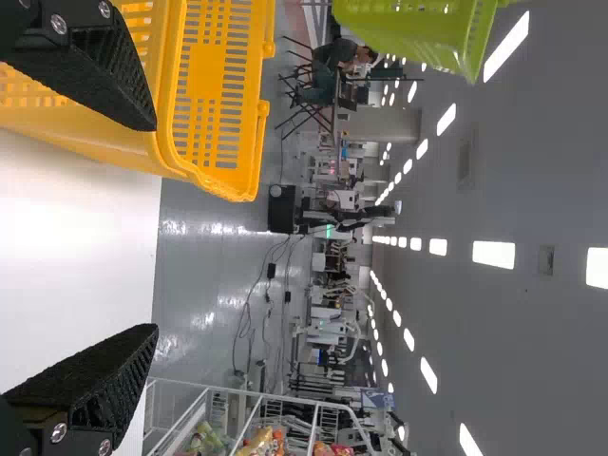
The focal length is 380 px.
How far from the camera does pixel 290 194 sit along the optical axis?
176.54 inches

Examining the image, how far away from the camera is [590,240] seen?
266.2 centimetres

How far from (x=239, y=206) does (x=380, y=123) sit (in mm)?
4720

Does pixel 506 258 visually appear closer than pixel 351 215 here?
Yes

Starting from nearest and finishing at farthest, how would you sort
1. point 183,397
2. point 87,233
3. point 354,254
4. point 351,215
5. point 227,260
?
point 87,233, point 183,397, point 227,260, point 351,215, point 354,254

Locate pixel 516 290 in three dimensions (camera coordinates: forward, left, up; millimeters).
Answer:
(3718, -2080, -646)

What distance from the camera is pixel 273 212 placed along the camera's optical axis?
4502 millimetres

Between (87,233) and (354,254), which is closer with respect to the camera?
(87,233)

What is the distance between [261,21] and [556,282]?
337.2 centimetres

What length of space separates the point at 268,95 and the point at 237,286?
7.085 ft

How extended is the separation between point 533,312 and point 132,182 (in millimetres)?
3732

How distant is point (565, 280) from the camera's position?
2914 millimetres

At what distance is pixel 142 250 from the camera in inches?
23.40

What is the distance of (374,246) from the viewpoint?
886.2cm

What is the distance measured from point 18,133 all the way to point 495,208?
15.354 ft

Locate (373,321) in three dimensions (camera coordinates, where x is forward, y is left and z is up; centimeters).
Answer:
(885.7, -155.1, -227.2)

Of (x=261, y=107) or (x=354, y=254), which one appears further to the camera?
(x=354, y=254)

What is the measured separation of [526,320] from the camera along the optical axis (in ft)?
11.39

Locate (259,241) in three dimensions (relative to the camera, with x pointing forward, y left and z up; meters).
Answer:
(4.257, 0.548, -0.181)

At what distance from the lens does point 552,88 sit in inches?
129.32

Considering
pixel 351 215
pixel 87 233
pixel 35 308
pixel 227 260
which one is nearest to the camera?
pixel 35 308

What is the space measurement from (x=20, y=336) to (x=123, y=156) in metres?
0.22

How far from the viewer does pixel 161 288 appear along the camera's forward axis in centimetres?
210.6
